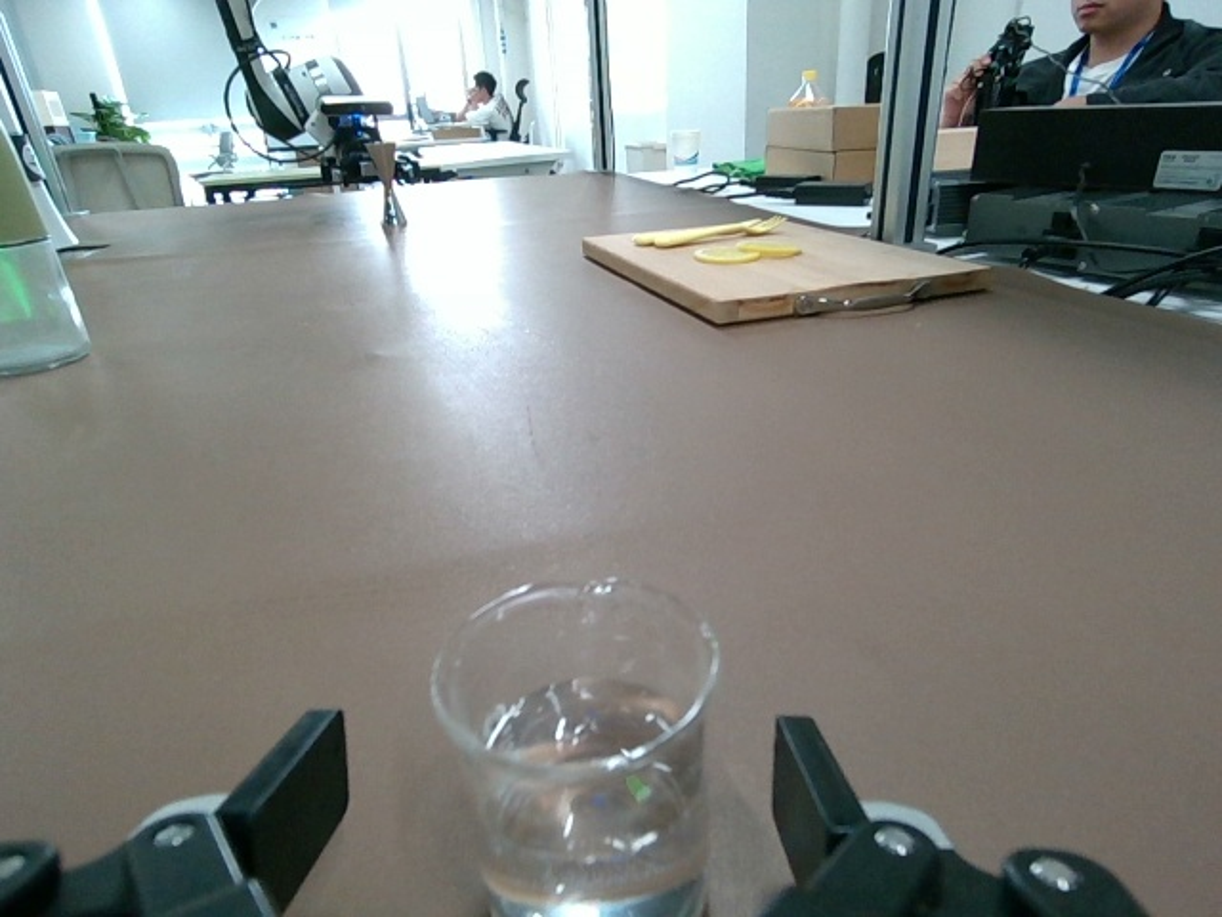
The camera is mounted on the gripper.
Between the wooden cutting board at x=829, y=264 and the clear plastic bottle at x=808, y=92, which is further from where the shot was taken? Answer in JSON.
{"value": "clear plastic bottle"}
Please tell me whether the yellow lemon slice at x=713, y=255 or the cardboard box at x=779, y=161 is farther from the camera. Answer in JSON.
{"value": "cardboard box"}
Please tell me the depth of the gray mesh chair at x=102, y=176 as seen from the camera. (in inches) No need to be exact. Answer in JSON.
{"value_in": 89}
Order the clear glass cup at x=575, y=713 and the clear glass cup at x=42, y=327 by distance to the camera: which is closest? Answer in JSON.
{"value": "clear glass cup at x=575, y=713"}
